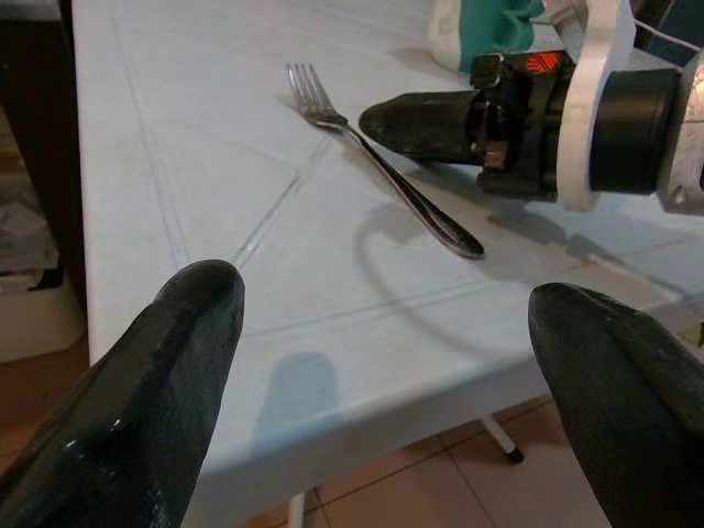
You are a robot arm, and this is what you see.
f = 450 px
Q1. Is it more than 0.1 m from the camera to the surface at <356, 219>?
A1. Yes.

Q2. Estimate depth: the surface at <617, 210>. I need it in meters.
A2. Looks like 0.247 m.

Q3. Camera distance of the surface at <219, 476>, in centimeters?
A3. Around 11.2 cm.

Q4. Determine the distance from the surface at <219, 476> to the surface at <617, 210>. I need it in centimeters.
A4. roughly 23.9 cm

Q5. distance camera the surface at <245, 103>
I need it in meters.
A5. 0.281 m.

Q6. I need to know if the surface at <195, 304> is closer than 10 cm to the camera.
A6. Yes.

